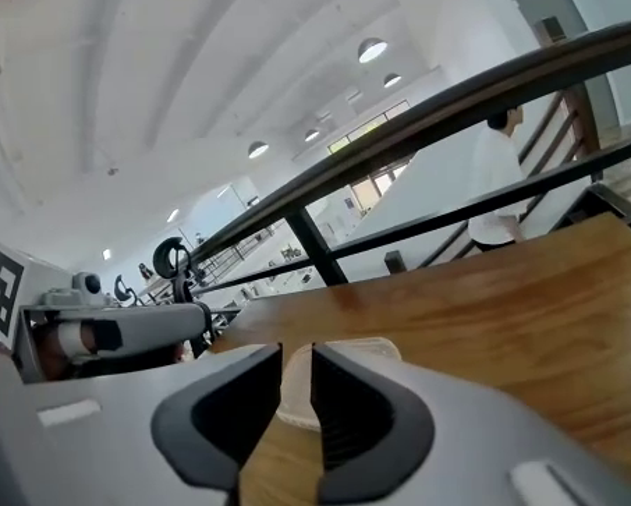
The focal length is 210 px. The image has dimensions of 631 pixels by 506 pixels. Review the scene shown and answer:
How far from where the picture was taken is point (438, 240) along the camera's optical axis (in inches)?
70.14

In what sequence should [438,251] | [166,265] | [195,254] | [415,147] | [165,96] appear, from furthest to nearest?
[165,96] > [438,251] > [195,254] > [166,265] > [415,147]

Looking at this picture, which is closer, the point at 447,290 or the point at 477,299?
the point at 477,299

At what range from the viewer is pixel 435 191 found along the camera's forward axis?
159.5cm

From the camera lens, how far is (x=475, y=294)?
0.936 feet

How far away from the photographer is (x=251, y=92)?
4.082 metres

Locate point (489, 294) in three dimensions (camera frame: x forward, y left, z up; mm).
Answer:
(268, -261, -64)

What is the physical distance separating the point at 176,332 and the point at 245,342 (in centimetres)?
47.2

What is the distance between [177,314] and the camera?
0.120 m

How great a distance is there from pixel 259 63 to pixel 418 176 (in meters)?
4.219

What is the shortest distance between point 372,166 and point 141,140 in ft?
17.467

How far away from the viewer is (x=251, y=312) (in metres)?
0.696

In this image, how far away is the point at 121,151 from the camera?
10.331 ft

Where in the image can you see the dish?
(362, 347)

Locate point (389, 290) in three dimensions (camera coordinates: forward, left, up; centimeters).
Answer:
(42.1, -15.1, -7.7)

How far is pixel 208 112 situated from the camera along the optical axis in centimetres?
397.6

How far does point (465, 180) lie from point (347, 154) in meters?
1.563

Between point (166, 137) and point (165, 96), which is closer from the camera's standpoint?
point (165, 96)
